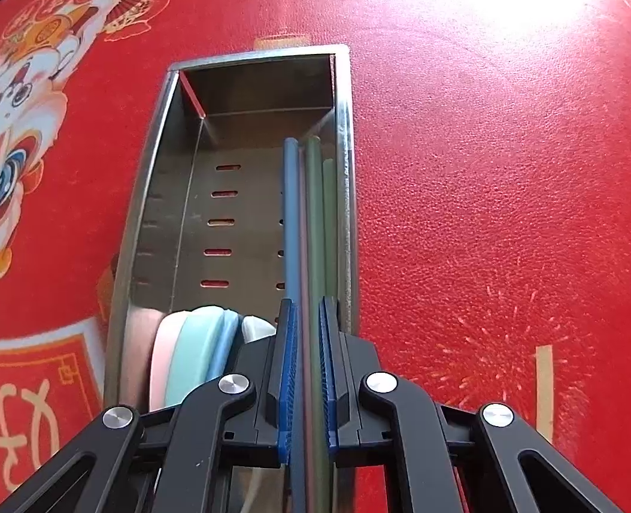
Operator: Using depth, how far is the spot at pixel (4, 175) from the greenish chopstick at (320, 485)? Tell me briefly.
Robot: Somewhere around 301 millimeters.
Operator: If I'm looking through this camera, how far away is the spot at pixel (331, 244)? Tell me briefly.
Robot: The spot at pixel (331, 244) sits about 158 millimeters away.
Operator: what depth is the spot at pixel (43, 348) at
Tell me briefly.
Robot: Depth: 167 millimeters.
